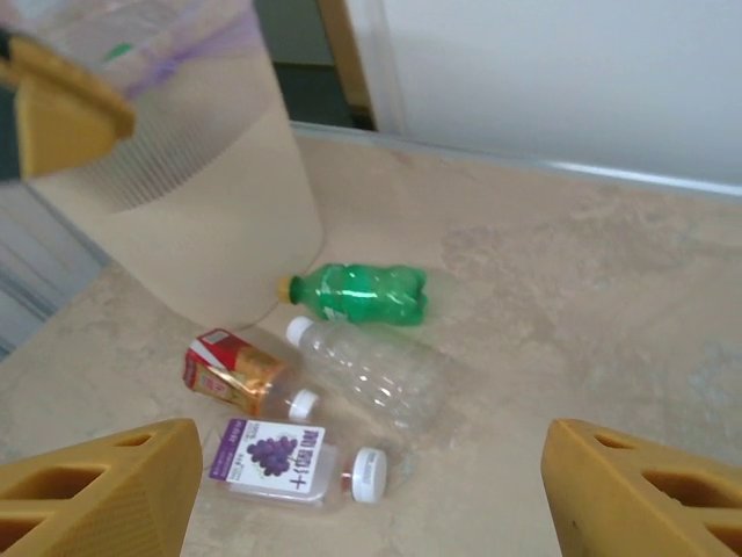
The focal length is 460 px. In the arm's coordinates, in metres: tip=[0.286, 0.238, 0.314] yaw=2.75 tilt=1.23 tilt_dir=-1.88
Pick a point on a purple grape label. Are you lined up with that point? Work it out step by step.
Purple grape label: at (284, 458)
Where the gripper would land if it went straight down: below the image
Offset right in the image ≈ -0.133 m
Offset up in the image ≈ 0.105 m
Image right, in the arm's axes = (cos(yaw), sin(yaw)) = (cos(2.75), sin(2.75)) = (-0.924, 0.382)
Image up, in the arm's axes = (-sin(yaw), cos(yaw)) = (-0.382, -0.924)
Move = offset right × image right + offset up × image up = -0.133 × (-0.924, 0.382) + 0.105 × (-0.382, -0.924) = (0.083, -0.148) m
New position = tip + move = (0.286, 0.238) + (0.083, -0.148) = (0.369, 0.090) m
Distance to move = √(0.083² + (-0.148)²) = 0.170 m
Lined up (within 0.02 m)? 0.170 ≥ 0.02, so no
